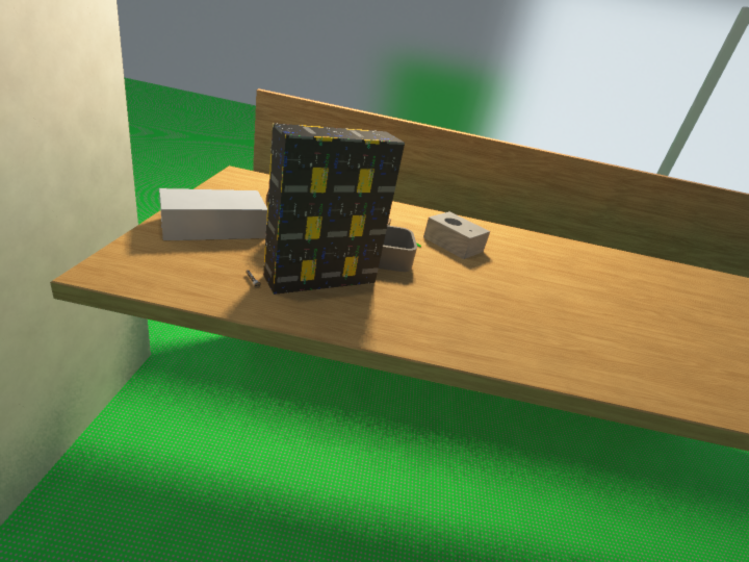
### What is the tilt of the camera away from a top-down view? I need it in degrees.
60°

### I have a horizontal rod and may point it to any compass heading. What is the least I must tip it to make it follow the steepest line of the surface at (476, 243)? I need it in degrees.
90°

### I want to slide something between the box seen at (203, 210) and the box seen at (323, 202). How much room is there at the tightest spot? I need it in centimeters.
12.4 cm

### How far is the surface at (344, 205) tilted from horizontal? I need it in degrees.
90°

